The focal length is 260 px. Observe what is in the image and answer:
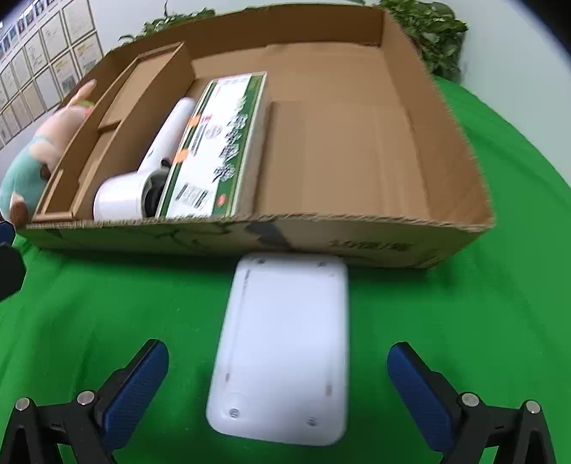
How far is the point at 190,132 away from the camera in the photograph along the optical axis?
0.194m

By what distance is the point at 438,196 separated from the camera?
0.552 feet

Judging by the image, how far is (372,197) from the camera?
19.0 centimetres

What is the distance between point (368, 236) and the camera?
0.120 metres

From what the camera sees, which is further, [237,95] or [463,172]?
[237,95]

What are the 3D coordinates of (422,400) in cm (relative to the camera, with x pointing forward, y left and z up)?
(6.9, -5.0, -5.7)

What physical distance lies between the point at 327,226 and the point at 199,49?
1.486 feet

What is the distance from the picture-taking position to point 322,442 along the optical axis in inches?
3.47

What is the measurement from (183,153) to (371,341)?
0.598ft

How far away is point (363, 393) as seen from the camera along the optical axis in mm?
112

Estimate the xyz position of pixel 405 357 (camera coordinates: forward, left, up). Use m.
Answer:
(0.089, -0.049, -0.049)

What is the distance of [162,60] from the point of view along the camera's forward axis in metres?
0.263

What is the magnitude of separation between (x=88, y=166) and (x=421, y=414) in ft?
1.070

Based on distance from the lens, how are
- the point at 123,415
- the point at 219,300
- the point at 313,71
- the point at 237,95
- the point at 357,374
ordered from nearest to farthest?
the point at 123,415, the point at 357,374, the point at 219,300, the point at 237,95, the point at 313,71

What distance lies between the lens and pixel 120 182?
162 millimetres

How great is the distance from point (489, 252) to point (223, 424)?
223 millimetres

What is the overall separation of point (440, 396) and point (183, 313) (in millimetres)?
152

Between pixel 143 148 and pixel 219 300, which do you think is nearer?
pixel 219 300

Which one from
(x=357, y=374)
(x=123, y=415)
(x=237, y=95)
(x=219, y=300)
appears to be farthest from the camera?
(x=237, y=95)

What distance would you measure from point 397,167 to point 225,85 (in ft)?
0.579

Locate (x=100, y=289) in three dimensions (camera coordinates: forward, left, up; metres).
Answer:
(0.176, 0.156, -0.043)

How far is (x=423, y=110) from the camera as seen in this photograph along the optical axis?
194mm
